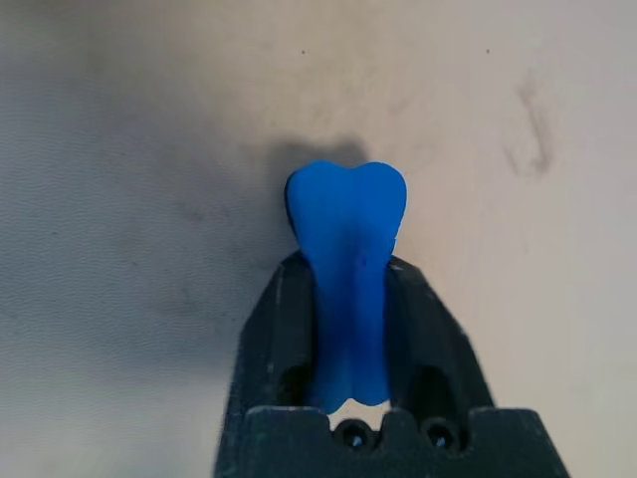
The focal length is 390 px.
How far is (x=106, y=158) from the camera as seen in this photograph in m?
0.115

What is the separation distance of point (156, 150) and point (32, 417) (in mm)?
89

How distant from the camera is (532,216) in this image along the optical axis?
159 mm

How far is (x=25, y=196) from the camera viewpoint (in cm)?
11.1

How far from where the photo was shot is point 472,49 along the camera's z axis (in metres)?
0.143

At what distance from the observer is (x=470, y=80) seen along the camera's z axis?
0.144 m

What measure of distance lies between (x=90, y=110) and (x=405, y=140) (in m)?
0.101

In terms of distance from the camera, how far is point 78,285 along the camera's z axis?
117mm

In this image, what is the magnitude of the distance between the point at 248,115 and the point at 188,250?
0.047 metres

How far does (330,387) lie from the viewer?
0.106m

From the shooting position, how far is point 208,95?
121mm

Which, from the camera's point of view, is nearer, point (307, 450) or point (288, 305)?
point (307, 450)

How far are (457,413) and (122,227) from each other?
10.3cm

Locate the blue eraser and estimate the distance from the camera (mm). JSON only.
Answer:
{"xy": [345, 288], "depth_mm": 106}

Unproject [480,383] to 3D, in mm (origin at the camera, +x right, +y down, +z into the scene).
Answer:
(32, 28, 75)

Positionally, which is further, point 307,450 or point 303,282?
point 303,282

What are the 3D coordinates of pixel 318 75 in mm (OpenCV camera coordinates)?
(2, -54, 129)

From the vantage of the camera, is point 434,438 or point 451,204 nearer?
point 434,438
